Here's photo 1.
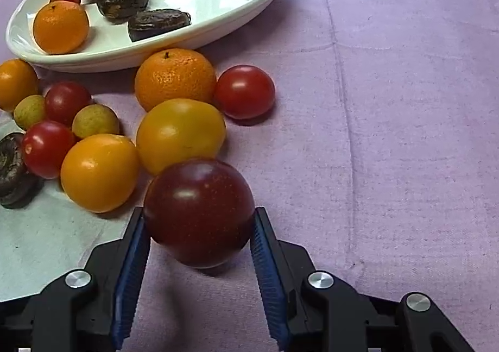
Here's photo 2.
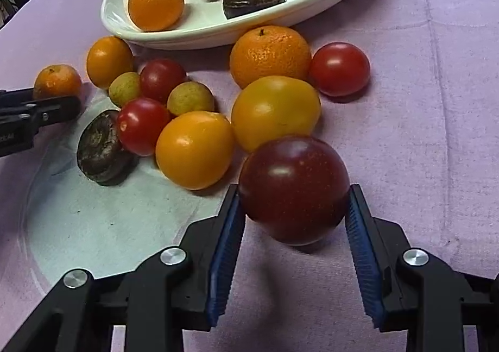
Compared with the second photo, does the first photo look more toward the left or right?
Right
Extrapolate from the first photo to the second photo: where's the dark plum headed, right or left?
Right
